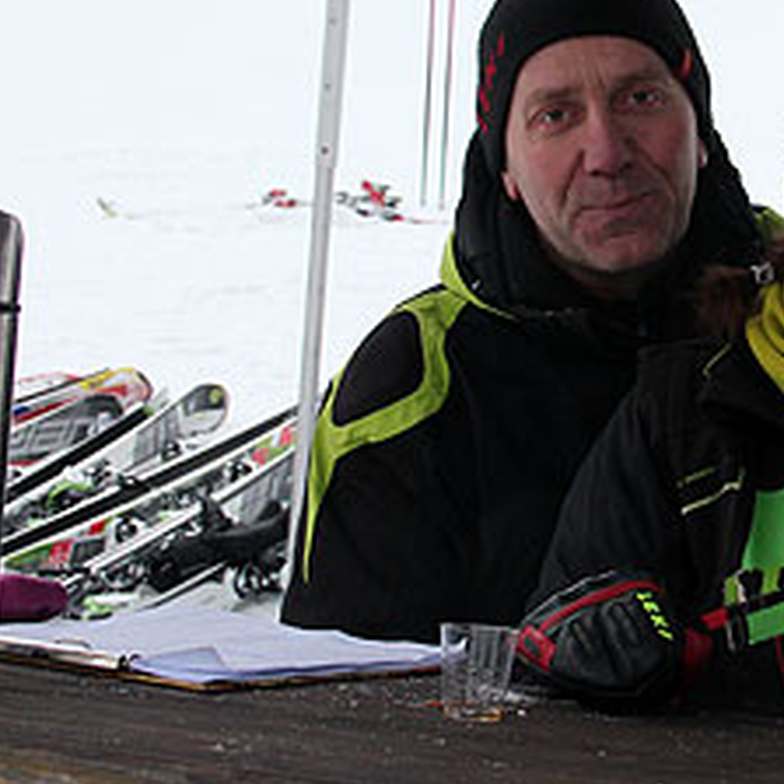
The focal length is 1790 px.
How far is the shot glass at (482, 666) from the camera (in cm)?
131.3
